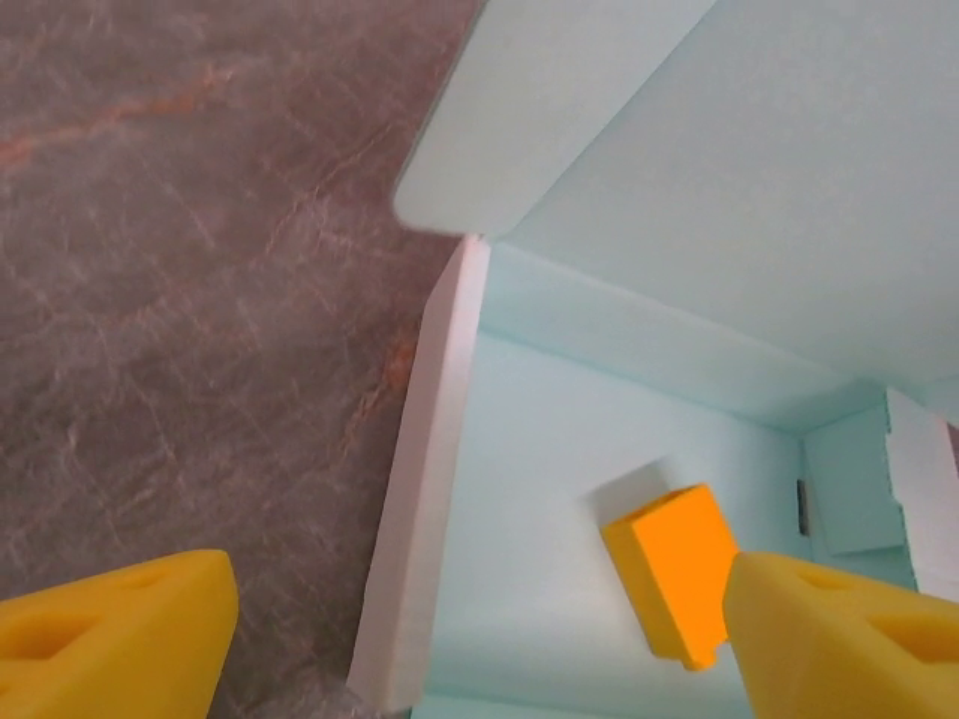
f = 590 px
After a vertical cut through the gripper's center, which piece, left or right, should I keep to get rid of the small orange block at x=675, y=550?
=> left
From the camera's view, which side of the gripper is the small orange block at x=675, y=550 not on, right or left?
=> left
